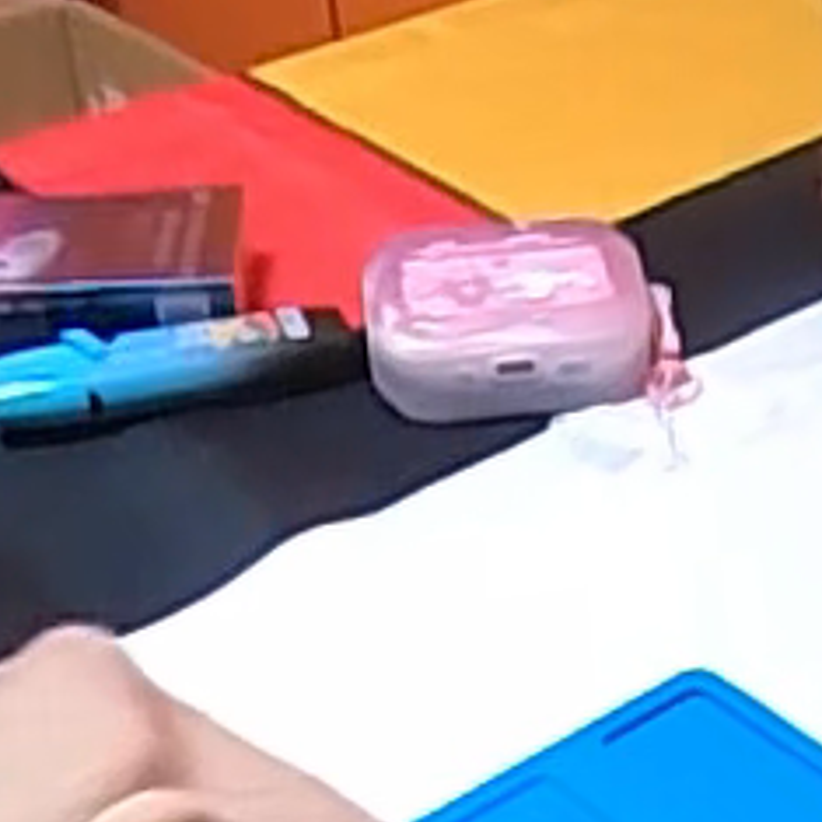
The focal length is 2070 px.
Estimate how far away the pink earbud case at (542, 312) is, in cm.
48.2
